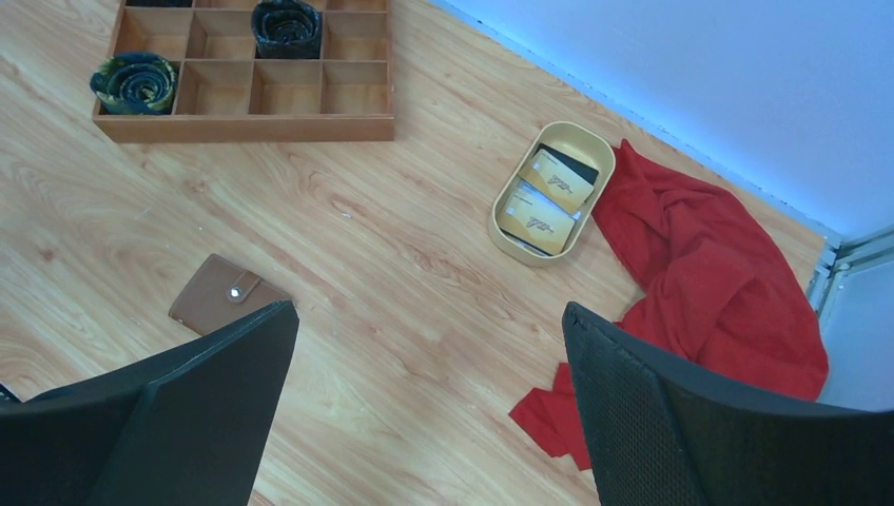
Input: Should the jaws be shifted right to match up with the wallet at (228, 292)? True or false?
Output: False
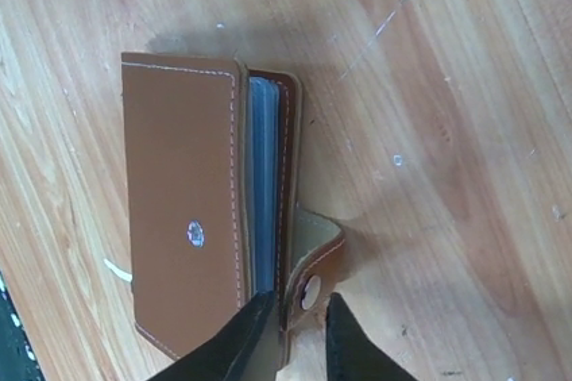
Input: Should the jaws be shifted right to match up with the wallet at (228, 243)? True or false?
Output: False
